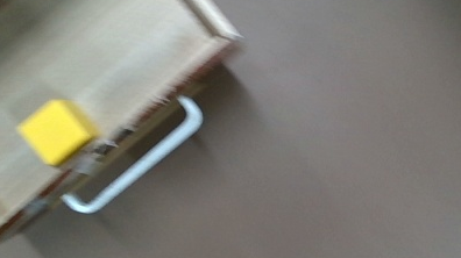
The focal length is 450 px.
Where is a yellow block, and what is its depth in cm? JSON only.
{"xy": [58, 129], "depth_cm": 44.1}
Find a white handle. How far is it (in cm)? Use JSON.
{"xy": [182, 133], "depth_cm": 47.1}
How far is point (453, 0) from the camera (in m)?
0.625
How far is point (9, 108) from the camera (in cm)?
48.5
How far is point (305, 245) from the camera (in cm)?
62.1
